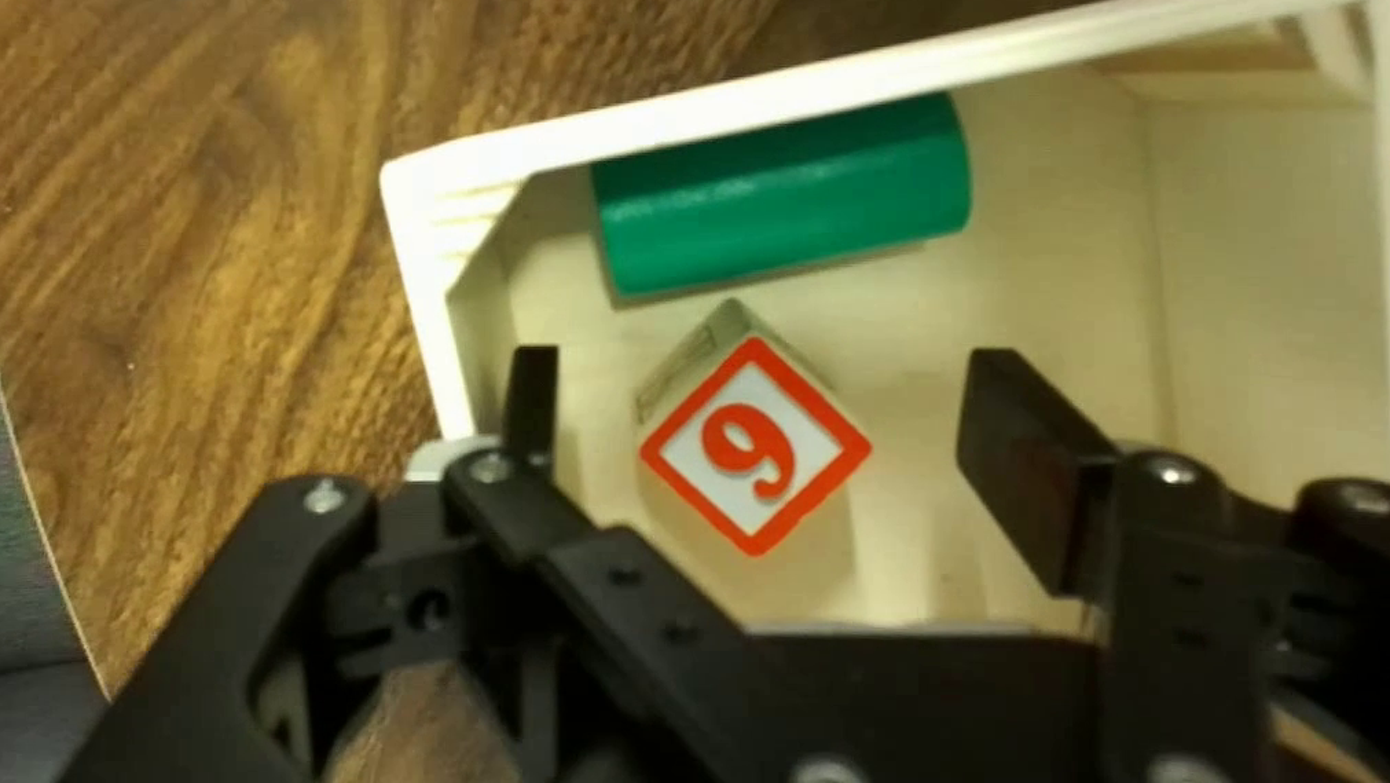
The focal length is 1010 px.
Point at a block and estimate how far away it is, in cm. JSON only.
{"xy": [752, 443], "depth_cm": 17.3}
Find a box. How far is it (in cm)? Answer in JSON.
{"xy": [1180, 258], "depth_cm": 18.6}
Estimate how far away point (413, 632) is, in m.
0.116
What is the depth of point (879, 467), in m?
0.205
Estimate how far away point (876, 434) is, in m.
0.203
